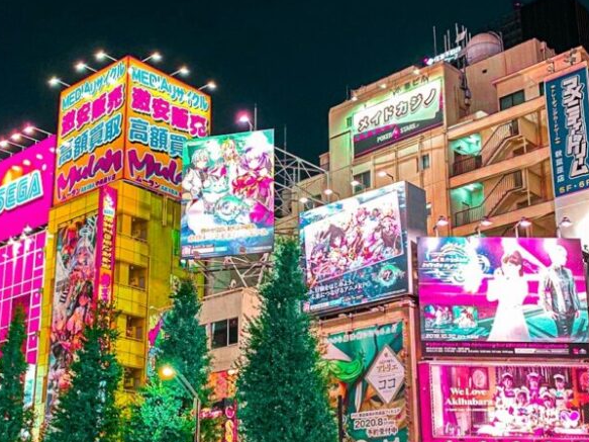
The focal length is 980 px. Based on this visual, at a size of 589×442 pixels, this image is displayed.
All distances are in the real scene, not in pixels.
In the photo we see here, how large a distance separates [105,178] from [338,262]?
1795cm

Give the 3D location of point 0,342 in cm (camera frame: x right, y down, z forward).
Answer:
(-1890, 779, 6283)

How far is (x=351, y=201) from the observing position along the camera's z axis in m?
50.1

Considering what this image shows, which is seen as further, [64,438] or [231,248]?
[231,248]

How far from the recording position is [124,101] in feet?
198

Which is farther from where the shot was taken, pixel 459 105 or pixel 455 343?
pixel 459 105

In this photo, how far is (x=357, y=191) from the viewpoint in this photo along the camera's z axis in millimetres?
60487

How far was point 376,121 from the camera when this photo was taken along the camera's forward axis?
6167cm

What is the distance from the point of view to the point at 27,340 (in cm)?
5969

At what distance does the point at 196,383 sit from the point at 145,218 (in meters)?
25.8

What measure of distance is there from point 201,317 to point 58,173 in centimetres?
1758

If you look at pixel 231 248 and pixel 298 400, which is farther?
pixel 231 248

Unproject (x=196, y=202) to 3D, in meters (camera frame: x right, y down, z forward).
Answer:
(-5.36, -1.00, 53.54)

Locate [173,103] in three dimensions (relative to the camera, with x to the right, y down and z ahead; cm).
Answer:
(-782, -756, 6296)

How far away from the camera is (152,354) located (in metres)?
48.7

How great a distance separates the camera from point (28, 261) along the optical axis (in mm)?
63068

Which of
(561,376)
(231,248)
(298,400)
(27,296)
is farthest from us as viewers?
(27,296)

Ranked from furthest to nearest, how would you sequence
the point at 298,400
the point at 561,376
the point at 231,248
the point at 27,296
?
the point at 27,296
the point at 231,248
the point at 561,376
the point at 298,400

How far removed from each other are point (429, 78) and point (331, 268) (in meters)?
16.4

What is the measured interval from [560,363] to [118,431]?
19884 millimetres

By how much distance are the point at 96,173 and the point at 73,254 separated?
5.22 m

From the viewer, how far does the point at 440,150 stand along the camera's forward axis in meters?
57.5

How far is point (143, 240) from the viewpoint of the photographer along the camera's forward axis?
59407 mm
